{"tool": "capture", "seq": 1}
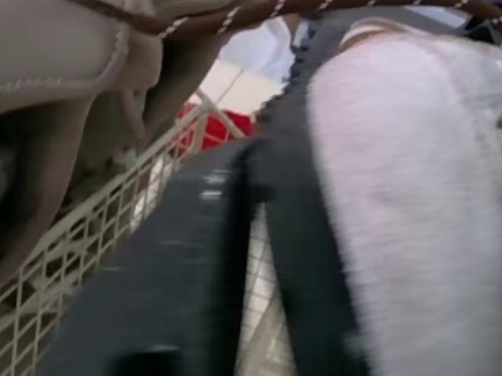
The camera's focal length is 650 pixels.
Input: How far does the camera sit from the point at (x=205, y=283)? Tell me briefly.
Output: About 0.065 metres.
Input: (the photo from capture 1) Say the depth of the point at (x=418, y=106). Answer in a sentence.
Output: I'd say 0.081 metres.
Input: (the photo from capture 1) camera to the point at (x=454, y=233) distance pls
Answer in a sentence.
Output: Its depth is about 0.073 metres.
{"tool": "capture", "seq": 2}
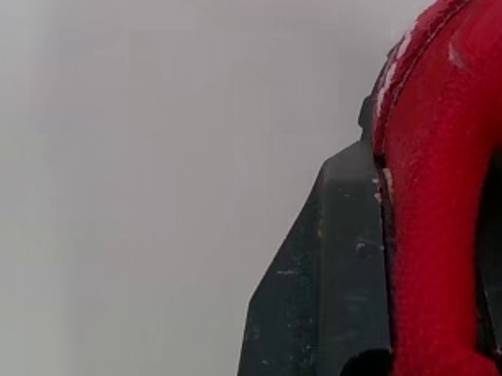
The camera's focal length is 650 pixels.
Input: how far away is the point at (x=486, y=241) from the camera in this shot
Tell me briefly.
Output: 0.068 metres.
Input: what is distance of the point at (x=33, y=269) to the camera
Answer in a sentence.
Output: Its depth is about 0.134 metres.
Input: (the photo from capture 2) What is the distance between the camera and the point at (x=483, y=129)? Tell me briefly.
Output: 0.061 metres, roughly.
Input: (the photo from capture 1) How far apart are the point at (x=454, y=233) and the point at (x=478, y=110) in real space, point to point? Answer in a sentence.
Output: It comes to 0.020 metres.
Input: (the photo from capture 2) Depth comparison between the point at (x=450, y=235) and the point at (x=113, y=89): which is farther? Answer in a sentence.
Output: The point at (x=113, y=89) is more distant.
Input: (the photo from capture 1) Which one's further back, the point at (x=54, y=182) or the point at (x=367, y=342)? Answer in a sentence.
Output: The point at (x=54, y=182) is more distant.
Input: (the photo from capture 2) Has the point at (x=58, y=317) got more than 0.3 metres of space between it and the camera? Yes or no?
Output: no
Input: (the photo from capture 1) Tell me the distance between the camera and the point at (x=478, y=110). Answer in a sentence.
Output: The depth is 0.083 metres.
